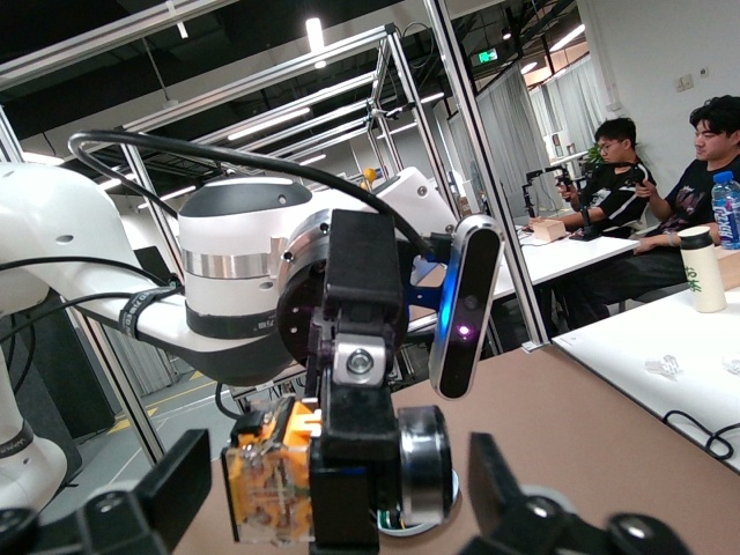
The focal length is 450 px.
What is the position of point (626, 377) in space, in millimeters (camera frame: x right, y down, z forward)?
(566, 220, 993)

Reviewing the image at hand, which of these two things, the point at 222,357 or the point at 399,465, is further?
the point at 222,357

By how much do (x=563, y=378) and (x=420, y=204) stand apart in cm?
96.3

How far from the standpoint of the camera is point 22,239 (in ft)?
1.35

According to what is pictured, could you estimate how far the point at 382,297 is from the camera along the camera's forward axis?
177mm

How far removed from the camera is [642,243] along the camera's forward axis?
213.9 centimetres

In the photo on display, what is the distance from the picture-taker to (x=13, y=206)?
0.41 m

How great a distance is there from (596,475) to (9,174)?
35.55 inches

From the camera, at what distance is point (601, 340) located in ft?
3.94

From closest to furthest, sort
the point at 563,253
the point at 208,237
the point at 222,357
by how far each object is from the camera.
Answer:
the point at 208,237, the point at 222,357, the point at 563,253

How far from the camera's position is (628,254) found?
2145 mm

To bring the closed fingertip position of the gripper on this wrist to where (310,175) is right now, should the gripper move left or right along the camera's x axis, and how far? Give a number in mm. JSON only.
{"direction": "left", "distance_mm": 20}

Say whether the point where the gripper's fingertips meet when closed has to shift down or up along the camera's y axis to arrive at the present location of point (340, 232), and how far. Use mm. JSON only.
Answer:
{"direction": "up", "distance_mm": 81}

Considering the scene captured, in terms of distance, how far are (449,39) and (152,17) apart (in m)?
0.74

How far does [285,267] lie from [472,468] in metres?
0.18

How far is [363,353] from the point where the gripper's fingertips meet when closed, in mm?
33

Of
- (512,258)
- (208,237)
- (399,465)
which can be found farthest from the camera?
(512,258)

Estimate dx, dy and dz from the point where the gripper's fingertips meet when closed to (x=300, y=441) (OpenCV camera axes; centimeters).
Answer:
(-1.5, -0.3, -0.7)

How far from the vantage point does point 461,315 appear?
23.6 centimetres

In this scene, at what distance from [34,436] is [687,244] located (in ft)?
4.64

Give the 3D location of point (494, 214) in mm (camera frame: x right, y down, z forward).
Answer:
(338, -181, 1244)

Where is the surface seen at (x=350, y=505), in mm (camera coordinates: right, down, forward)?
(-7, 73, 144)

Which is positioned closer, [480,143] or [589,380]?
[589,380]

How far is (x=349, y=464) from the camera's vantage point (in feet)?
0.47

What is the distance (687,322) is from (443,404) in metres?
0.66

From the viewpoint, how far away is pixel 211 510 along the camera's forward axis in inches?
41.21

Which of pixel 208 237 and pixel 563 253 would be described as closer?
pixel 208 237
